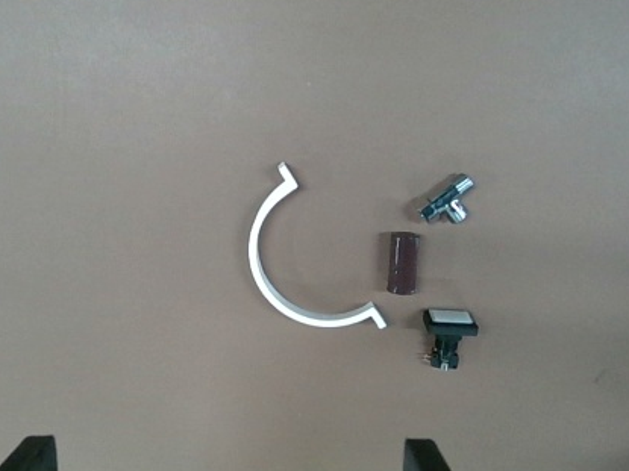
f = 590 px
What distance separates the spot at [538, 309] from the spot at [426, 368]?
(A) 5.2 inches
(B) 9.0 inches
A
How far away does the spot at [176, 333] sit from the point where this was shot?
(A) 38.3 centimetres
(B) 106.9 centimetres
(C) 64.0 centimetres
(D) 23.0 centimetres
C
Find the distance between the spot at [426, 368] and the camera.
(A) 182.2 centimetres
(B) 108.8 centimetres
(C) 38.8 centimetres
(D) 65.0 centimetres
D
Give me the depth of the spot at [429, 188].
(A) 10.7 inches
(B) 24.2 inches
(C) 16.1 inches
B
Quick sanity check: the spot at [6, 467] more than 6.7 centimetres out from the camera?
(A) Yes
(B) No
A
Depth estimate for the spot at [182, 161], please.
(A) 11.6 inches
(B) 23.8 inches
B
